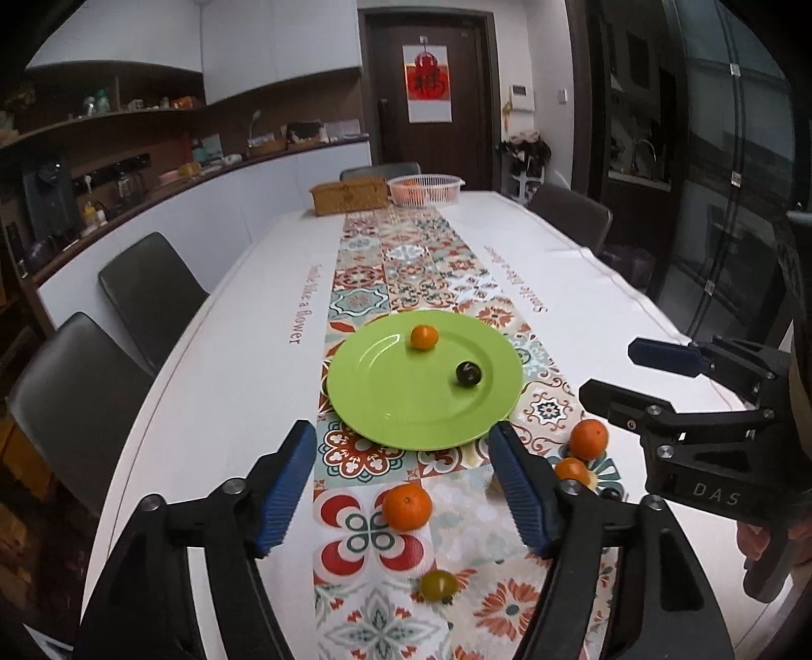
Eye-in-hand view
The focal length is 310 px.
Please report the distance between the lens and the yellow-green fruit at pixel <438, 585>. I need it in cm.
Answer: 17.1 centimeters
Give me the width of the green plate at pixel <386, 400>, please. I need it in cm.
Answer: 21.9 centimeters
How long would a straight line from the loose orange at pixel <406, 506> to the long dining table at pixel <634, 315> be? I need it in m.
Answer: 0.488 meters
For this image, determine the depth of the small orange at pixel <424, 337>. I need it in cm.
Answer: 38.4 centimeters
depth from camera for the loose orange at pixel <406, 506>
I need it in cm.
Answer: 21.5 centimeters
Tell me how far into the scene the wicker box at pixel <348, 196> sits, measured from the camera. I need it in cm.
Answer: 95.4 centimeters
